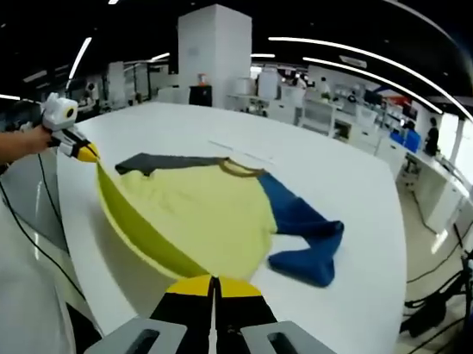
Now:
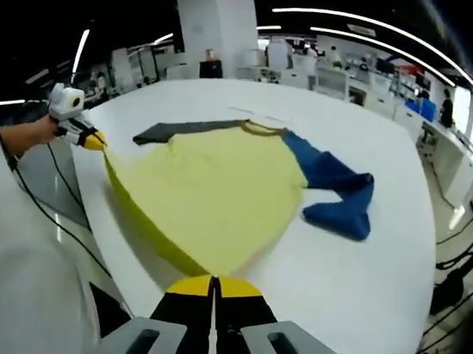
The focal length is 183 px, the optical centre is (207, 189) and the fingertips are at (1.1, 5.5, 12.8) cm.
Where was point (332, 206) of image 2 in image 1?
[298, 253]
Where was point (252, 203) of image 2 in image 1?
[221, 247]
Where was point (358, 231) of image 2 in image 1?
[321, 278]
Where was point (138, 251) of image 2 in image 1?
[117, 272]
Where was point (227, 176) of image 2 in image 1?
[200, 217]
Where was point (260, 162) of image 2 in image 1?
[234, 205]
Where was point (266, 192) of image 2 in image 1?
[236, 237]
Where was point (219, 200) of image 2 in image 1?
[190, 241]
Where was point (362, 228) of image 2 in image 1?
[326, 275]
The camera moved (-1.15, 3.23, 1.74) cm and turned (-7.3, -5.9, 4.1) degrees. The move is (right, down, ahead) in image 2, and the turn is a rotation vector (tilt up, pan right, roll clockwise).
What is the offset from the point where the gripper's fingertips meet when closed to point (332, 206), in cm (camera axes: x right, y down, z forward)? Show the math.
Match in image 1: (298, 253)
Lens distortion: too large to triangulate
Depth by eye ≈ 22.7 cm
Right of the camera ≈ 18.6 cm
Down from the camera ≈ 2.5 cm
From the fingertips = (right, down, depth) − fingertips = (18.6, 2.5, 22.7) − (1.1, 5.5, 12.8) = (17.5, -3.0, 9.9) cm
Between the fingers? no
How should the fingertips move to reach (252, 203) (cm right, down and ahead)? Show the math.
Match in image 1: (221, 247)
Lens distortion: too large to triangulate
Depth by eye ≈ 26.4 cm
Right of the camera = (x − centre x) × depth / focal length = (252 − 207) × 26.4 / 183 = 6.5 cm
Down from the camera = (y − centre y) × depth / focal length = (203 − 189) × 26.4 / 183 = 2.0 cm
From the fingertips = (right, down, depth) − fingertips = (6.5, 2.0, 26.4) − (1.1, 5.5, 12.8) = (5.4, -3.5, 13.6) cm
Between the fingers? no
